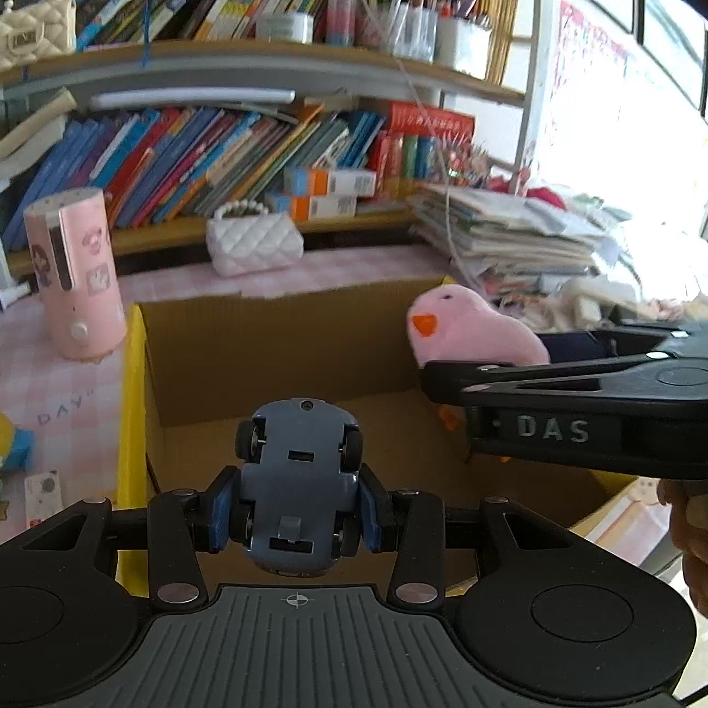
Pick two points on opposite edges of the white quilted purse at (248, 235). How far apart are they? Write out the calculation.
Real size ≈ 12.7 cm
Edges: (206, 243), (297, 228)
Size in pixels = sqrt((297 - 206)^2 + (243 - 228)^2) = 92 px
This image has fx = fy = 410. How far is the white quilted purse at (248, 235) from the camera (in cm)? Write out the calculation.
Depth = focal length * real size / size in pixels = 410 * 12.7 / 92 = 56.6 cm
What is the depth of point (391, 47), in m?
0.45
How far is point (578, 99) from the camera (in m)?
0.88
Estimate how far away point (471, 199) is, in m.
0.53
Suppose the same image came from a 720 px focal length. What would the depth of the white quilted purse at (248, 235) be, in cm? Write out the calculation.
Depth = focal length * real size / size in pixels = 720 * 12.7 / 92 = 99.4 cm
